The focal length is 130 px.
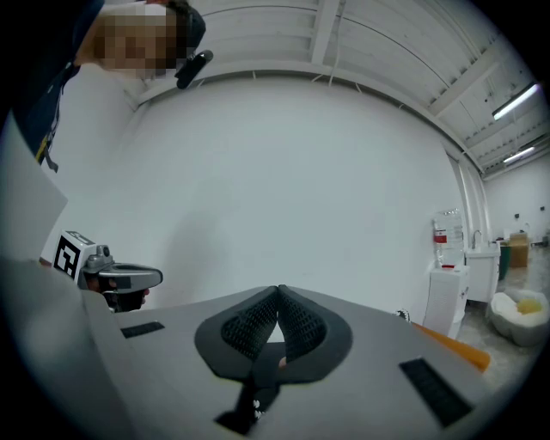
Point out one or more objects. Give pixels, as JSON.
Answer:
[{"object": "water dispenser", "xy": [447, 292]}]

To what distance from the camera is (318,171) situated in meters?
0.777

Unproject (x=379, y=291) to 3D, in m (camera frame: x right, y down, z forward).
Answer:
(0.677, 0.458, 0.638)

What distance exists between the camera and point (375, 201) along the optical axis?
2.469 ft

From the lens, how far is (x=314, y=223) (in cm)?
71.0

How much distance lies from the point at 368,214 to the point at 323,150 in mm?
524

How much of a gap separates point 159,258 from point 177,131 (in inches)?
40.35

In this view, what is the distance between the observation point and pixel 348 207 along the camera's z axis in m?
0.736

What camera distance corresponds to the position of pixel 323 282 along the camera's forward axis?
2.130 feet

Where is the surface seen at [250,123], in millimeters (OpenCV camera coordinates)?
(-175, -736, 847)

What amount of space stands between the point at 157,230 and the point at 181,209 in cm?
22.7

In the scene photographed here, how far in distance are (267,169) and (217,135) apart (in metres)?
0.492

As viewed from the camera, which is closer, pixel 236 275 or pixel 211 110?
pixel 236 275

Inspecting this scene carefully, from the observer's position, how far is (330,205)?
0.734m

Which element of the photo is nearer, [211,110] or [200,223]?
[200,223]

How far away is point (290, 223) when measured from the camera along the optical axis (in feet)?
2.322

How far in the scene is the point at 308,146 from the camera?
815mm
